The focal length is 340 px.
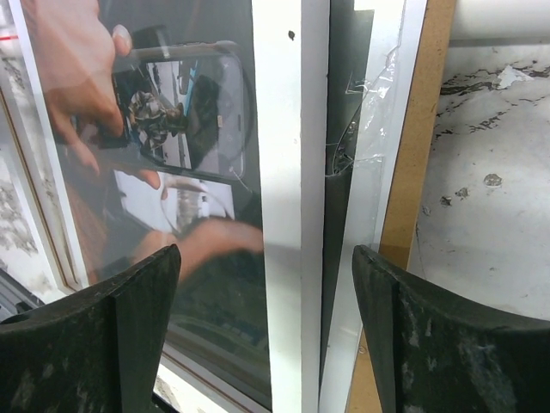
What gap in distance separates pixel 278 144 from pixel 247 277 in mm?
94

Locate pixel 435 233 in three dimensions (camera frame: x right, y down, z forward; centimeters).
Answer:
(7.0, 1.1, 14.8)

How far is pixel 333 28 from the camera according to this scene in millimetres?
129

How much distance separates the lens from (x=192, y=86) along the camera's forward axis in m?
0.173

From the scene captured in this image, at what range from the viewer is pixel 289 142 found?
13.4 centimetres

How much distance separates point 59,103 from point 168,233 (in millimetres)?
137

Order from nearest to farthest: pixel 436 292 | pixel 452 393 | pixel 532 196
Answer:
pixel 452 393 → pixel 436 292 → pixel 532 196

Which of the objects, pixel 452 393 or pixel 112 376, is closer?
pixel 452 393

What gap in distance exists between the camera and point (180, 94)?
180mm

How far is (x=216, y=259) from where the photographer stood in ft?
0.696

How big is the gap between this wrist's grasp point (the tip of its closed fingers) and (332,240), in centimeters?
3.4

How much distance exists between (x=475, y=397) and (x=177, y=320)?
247 millimetres

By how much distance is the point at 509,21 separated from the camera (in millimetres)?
100

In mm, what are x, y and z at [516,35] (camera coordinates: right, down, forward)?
(76, -55, 106)

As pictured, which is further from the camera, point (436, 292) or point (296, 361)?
point (296, 361)

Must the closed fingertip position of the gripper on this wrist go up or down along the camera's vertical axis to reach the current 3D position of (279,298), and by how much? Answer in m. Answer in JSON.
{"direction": "down", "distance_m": 0.026}

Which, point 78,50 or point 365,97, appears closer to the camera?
point 365,97

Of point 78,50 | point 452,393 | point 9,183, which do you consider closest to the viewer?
point 452,393

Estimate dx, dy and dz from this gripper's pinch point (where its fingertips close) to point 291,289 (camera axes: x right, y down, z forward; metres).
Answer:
(0.013, 0.019, 0.014)

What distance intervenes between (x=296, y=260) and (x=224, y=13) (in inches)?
4.51

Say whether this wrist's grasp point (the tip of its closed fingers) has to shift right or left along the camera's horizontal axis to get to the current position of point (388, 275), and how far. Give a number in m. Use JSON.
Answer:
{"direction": "right", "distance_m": 0.040}

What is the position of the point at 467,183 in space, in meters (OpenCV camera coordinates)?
(0.077, -0.010, 0.136)

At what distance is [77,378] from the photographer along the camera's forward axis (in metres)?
0.075

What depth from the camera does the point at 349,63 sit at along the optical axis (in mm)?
128

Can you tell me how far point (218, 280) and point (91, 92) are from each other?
0.155 m

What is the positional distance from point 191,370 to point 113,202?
155mm

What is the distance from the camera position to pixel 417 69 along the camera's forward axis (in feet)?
0.370
